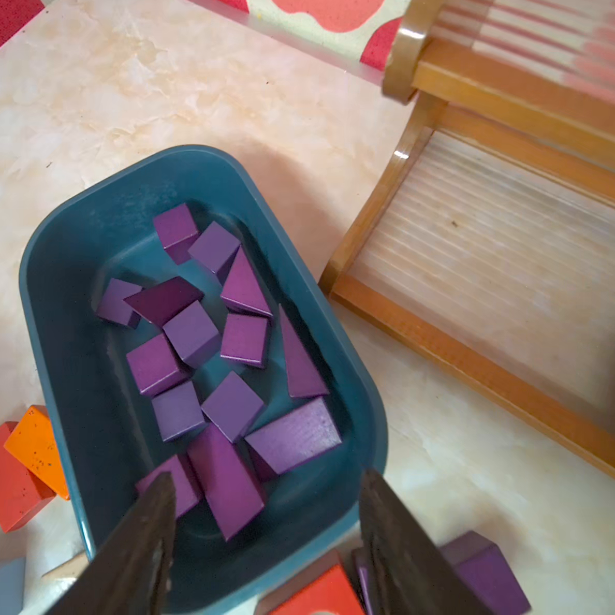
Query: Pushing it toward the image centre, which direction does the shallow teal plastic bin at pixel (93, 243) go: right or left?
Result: Right
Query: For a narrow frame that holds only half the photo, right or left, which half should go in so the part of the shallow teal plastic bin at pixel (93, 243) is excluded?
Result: Right
